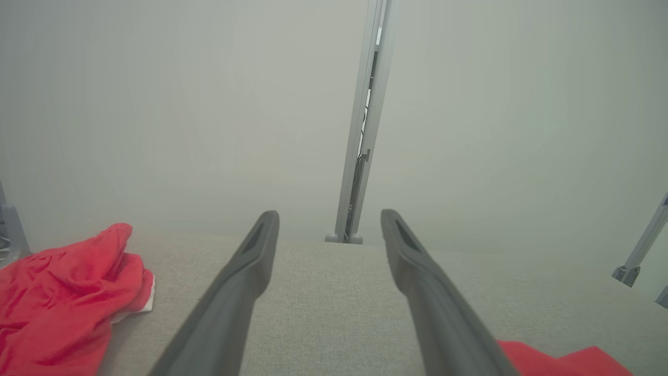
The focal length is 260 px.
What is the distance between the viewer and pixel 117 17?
1.789 feet

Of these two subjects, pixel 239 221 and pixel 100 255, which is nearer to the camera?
pixel 100 255

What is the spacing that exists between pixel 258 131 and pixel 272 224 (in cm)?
61.3

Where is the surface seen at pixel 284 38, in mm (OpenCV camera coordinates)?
(-110, -371, 583)

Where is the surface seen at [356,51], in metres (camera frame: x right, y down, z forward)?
(0.057, -0.352, 0.601)

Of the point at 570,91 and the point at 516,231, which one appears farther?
the point at 516,231

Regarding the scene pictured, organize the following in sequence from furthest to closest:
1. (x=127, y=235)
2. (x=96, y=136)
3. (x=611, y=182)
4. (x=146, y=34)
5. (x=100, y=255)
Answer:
1. (x=611, y=182)
2. (x=96, y=136)
3. (x=146, y=34)
4. (x=127, y=235)
5. (x=100, y=255)

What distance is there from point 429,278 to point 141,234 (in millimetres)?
503

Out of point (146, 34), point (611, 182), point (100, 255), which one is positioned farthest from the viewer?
point (611, 182)

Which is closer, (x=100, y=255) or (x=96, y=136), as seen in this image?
(x=100, y=255)

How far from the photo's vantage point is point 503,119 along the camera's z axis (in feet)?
2.206

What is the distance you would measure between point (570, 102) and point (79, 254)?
1.050m

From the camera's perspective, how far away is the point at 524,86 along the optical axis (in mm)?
644

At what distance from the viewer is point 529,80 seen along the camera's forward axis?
639 mm

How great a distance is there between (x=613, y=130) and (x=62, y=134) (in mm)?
1488

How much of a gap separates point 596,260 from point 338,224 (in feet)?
2.969

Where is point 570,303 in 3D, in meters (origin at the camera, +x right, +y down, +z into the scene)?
(0.362, 0.157, 0.375)

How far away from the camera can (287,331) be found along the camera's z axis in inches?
10.60

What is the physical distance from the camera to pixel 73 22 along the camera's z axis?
54.1cm

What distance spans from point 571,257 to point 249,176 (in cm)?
106.5

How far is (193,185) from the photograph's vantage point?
0.698 metres

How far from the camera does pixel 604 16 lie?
58.9 centimetres

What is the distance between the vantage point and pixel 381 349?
26.3 cm
